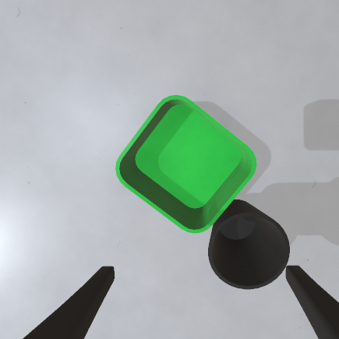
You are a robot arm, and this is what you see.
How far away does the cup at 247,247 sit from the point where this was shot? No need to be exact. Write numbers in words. eleven inches
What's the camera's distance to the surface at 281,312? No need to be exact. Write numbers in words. thirteen inches
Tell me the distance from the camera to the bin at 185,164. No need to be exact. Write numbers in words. twelve inches
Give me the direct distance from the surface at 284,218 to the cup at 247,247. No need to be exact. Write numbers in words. two inches
